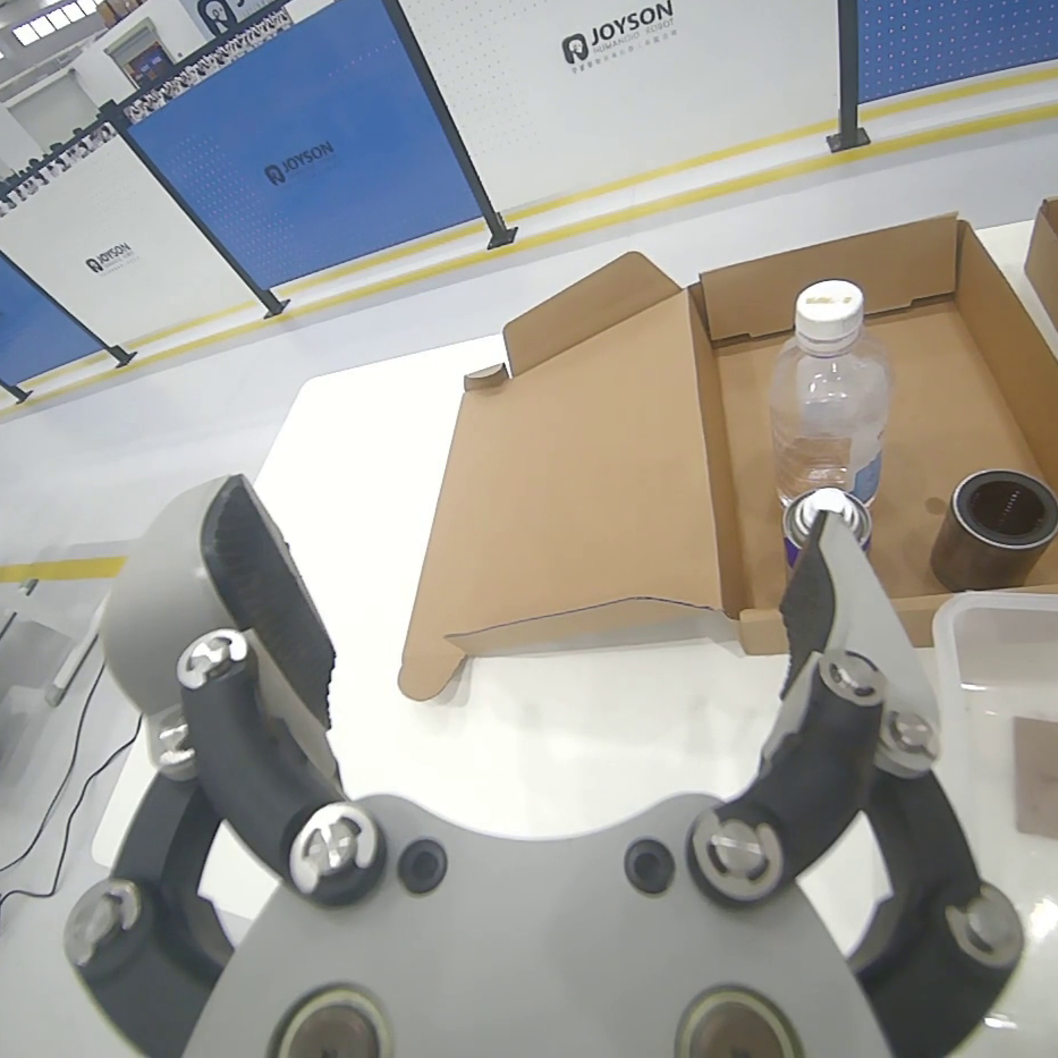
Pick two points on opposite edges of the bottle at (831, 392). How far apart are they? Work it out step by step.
Actual span ≈ 6.0 cm
Endpoints: (770, 392), (889, 392)
Span in pixels = 889 − 770 = 119 px
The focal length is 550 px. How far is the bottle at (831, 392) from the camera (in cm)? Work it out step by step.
Distance = focal length × actual span ÷ span in pixels = 550 × 6.0 ÷ 119 = 27.7 cm
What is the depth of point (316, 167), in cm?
247.5
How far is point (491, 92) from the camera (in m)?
2.124
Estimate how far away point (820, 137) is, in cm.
206.0
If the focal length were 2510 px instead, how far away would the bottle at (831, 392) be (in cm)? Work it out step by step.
Distance = focal length × actual span ÷ span in pixels = 2510 × 6.0 ÷ 119 = 126.6 cm
